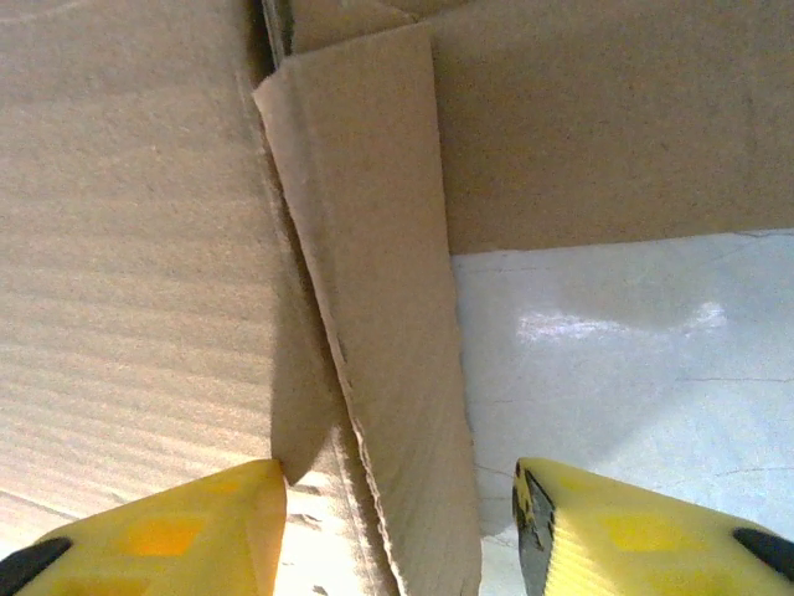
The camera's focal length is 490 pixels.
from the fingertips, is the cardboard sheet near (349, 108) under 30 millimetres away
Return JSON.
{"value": false}

